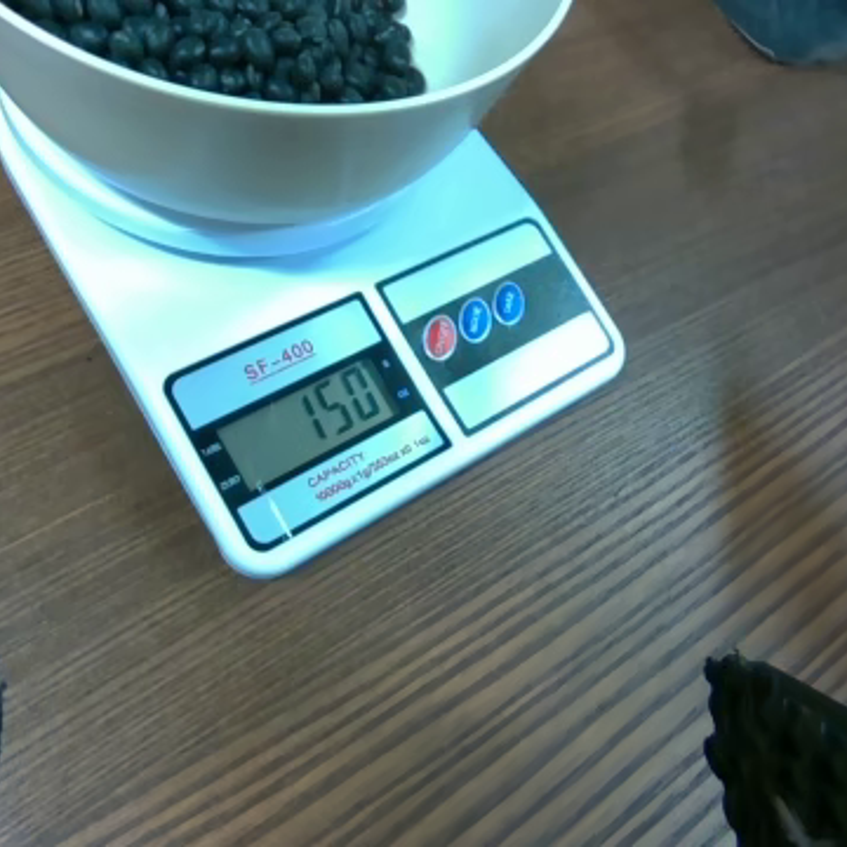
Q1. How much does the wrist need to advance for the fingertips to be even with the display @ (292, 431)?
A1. 12.4 cm

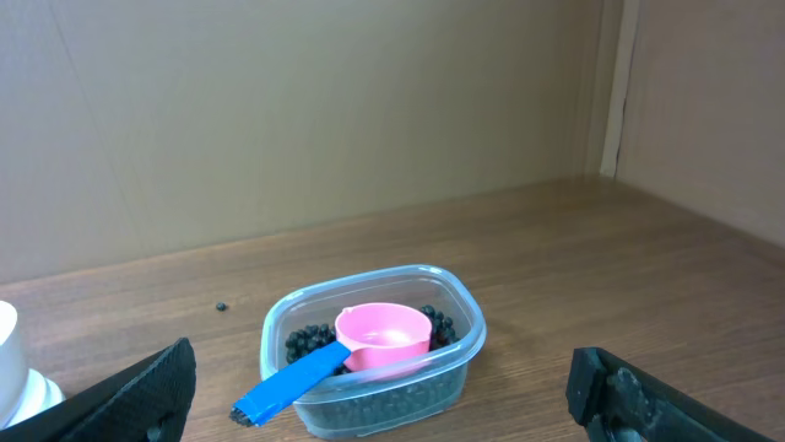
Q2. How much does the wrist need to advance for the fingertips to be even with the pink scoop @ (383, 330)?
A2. 18.6 cm

